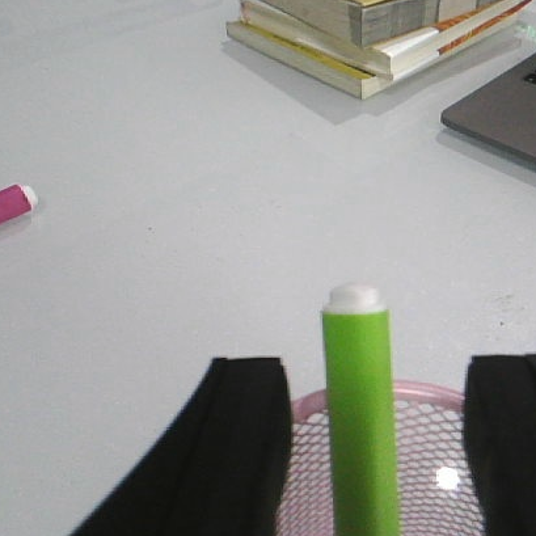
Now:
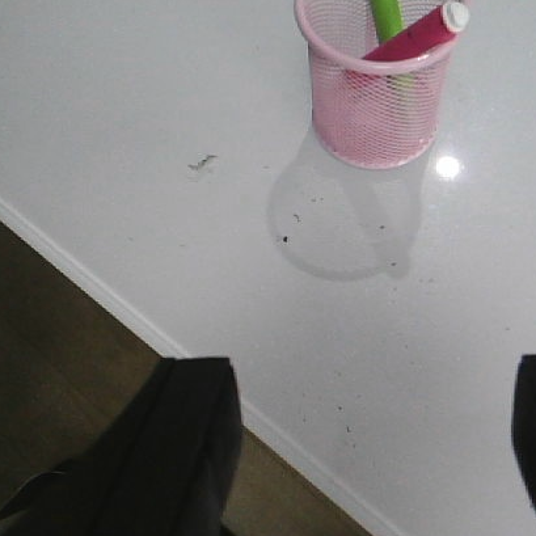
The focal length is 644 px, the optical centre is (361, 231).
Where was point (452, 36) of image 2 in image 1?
out of view
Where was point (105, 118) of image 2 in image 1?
out of view
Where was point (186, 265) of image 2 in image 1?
out of view
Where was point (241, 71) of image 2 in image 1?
out of view
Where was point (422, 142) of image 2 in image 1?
out of view
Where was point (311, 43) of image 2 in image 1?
out of view
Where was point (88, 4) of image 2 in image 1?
out of view
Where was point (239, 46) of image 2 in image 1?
hidden
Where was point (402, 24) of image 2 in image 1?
out of view
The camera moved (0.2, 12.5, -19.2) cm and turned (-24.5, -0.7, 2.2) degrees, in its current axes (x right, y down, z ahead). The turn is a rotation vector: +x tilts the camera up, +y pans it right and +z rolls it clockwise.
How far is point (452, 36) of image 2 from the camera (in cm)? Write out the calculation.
Match in image 1: out of view, so can't triangulate
Depth by eye: about 30.9 cm
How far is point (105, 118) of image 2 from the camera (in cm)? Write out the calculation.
Match in image 1: out of view, so can't triangulate
Depth by eye: about 41.4 cm
